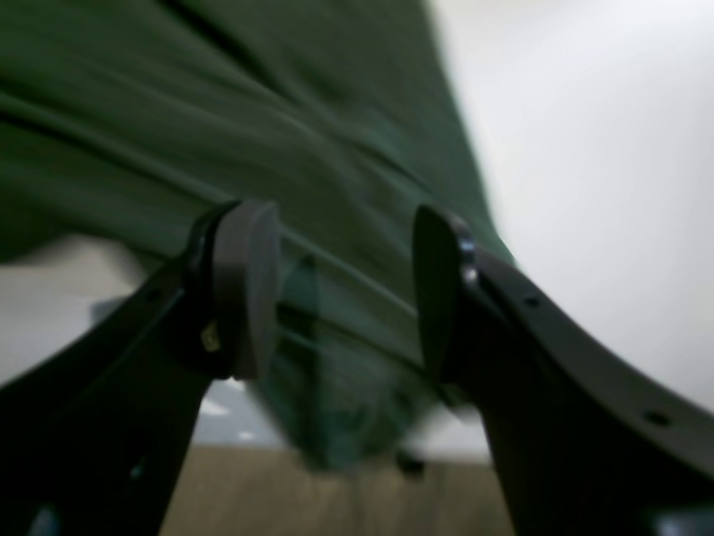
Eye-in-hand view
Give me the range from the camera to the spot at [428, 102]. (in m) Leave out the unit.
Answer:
0.228
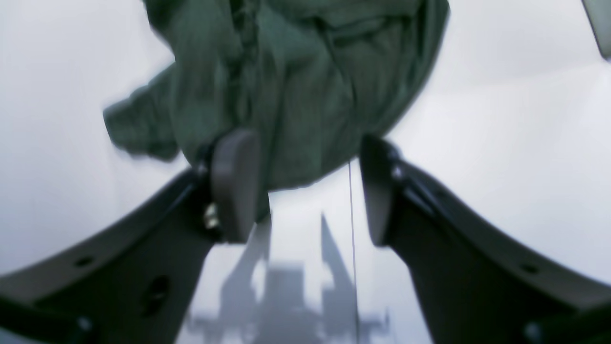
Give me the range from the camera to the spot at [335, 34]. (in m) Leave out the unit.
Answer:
0.269
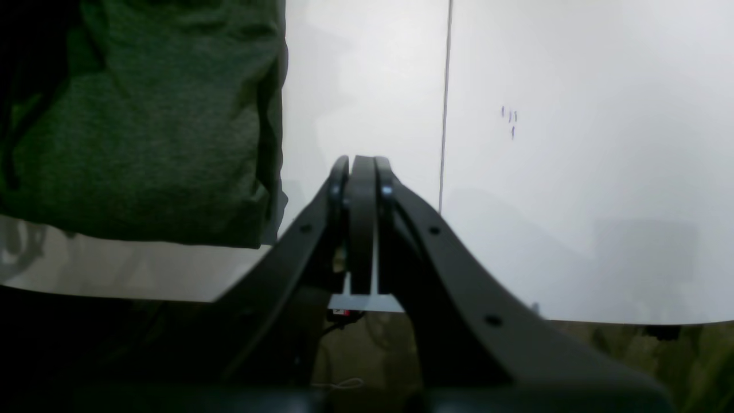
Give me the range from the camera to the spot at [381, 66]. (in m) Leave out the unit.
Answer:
0.165
